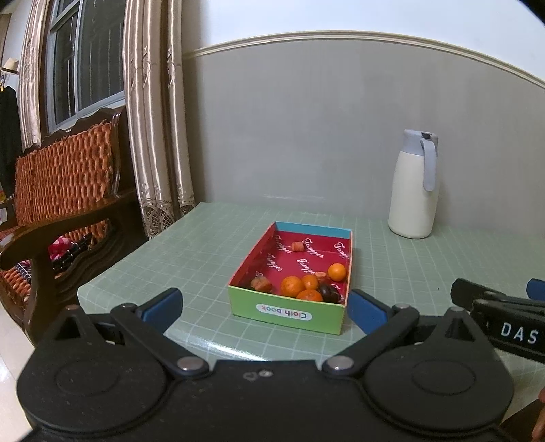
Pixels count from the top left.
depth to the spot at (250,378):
55 mm
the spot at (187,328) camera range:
341 mm
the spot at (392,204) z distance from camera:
592 mm
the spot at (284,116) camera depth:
703 mm
